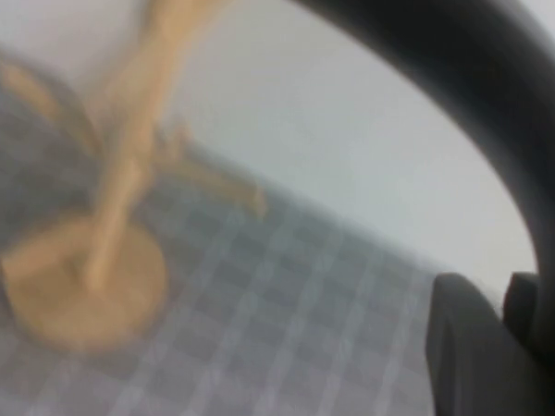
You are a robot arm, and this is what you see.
Depth reading at the surface at [199, 189]? (in cm) Use a full sentence.
Answer:
From where the picture was taken, the surface at [199, 189] is about 50.6cm away.
I'm wondering how far the surface at [199, 189] is from the surface at [331, 381]. (in cm) Use a full sentence.
Answer:
As the crow flies, the surface at [331, 381] to the surface at [199, 189] is 20.2cm.
Work out how far the surface at [25, 103] is from the camera's viewpoint. (in cm) Use a full sentence.
Answer:
Relative to the camera, the surface at [25, 103] sits at a depth of 49.0cm.
